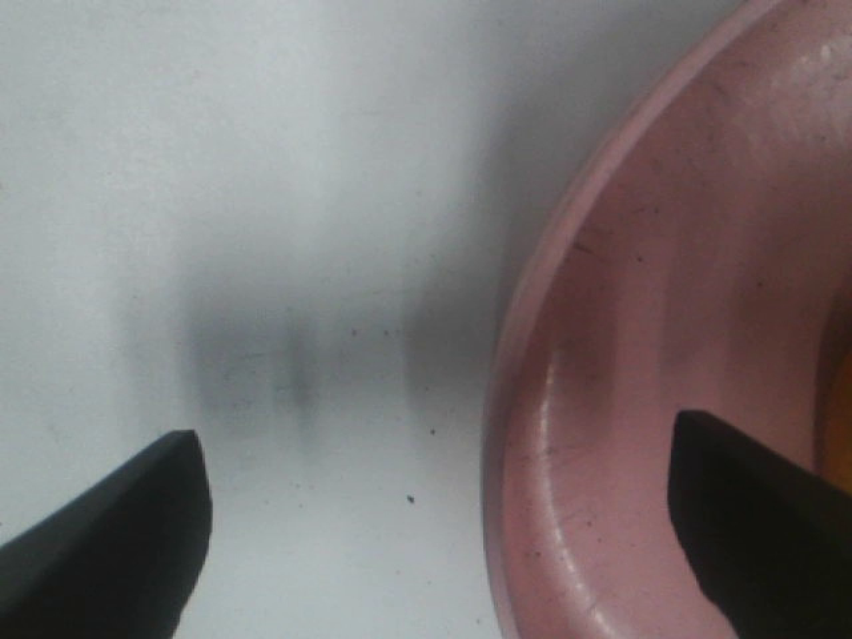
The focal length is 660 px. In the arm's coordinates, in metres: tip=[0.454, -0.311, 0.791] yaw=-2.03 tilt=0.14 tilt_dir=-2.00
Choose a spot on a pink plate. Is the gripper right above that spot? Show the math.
Pink plate: at (639, 401)
Spot straight below the gripper: (418, 400)
Error right in the picture ≈ 0.047 m
Error up in the picture ≈ 0.004 m
Picture right, in the arm's axes = (cos(yaw), sin(yaw)) = (cos(-2.03), sin(-2.03)) = (-0.443, -0.896)
Picture up, in the arm's axes = (-sin(yaw), cos(yaw)) = (0.896, -0.443)
Move = error right · picture right + error up · picture up = 0.047 · (-0.443, -0.896) + 0.004 · (0.896, -0.443) = (-0.017, -0.044) m
Goal = tip + move = (0.454, -0.311) + (-0.017, -0.044) = (0.437, -0.355) m
Length of the move = √((-0.017)² + (-0.044)²) = 0.047 m
Lined up (within 0.02 m)? 0.047 ≥ 0.02, so no
